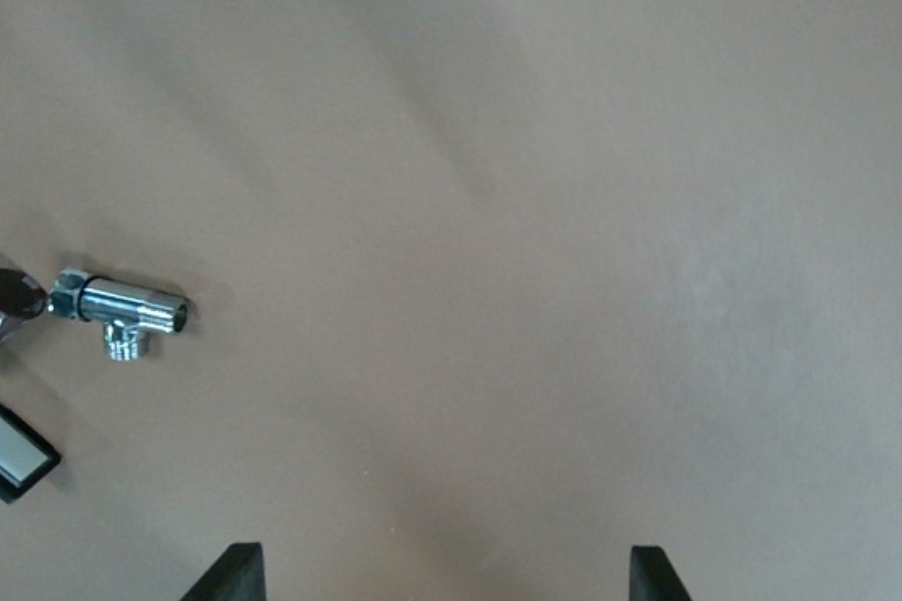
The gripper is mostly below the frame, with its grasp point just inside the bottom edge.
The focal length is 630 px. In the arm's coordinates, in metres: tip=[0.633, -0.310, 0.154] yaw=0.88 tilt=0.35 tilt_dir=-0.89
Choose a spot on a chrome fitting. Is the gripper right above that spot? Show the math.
Chrome fitting: at (122, 303)
Going straight down, the gripper lands at: (487, 333)
Offset right in the image: about -0.174 m
Offset up in the image: about 0.021 m
Image right, in the arm's axes = (cos(yaw), sin(yaw)) = (cos(0.88), sin(0.88)) = (0.637, 0.771)
Image up, in the arm's axes = (-sin(yaw), cos(yaw)) = (-0.771, 0.637)
Move = offset right * image right + offset up * image up = -0.174 * (0.637, 0.771) + 0.021 * (-0.771, 0.637) = (-0.127, -0.121) m
New position = tip + move = (0.633, -0.310) + (-0.127, -0.121) = (0.506, -0.431) m
Length of the move = sqrt((-0.127)^2 + (-0.121)^2) = 0.175 m
Lined up (within 0.02 m)? 0.175 >= 0.02, so no
